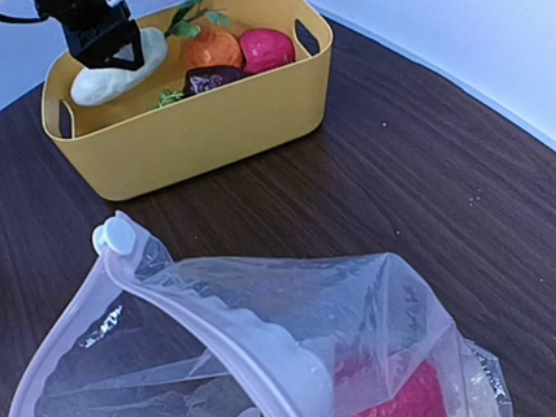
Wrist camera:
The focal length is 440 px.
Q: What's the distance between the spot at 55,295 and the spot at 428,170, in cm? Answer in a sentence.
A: The distance of the spot at 55,295 from the spot at 428,170 is about 41.7 cm.
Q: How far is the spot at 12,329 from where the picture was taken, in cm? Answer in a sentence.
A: The photo places the spot at 12,329 at a depth of 39.4 cm.
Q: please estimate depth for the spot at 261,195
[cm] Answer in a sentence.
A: In this image, the depth of the spot at 261,195 is roughly 45.9 cm.
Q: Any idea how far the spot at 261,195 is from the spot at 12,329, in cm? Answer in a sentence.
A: In the real scene, the spot at 261,195 and the spot at 12,329 are separated by 30.3 cm, point to point.
